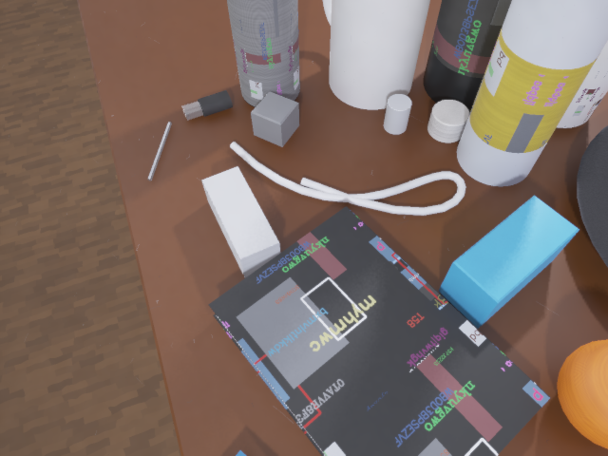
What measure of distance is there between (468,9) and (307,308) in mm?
244

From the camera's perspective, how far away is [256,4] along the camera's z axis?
1.139ft

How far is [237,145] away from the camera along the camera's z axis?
40.9 cm

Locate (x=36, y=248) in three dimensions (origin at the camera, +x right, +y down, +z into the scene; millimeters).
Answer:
(-655, 50, 1211)

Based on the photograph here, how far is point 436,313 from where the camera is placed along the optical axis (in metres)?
0.314

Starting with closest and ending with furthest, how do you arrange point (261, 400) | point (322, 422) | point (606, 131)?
point (322, 422)
point (261, 400)
point (606, 131)

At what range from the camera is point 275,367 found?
29.7 centimetres

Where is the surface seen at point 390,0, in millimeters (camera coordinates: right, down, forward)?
(61, -160, 348)

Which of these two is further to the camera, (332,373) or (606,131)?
(606,131)

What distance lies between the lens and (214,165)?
0.406 metres

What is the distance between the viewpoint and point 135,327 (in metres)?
1.099

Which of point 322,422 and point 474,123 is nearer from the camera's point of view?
point 322,422

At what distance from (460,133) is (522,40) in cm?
12.0

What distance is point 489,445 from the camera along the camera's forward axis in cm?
27.3

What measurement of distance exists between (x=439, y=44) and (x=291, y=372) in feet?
0.936

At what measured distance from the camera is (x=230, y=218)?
0.344 m

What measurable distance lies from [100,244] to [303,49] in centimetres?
91.2
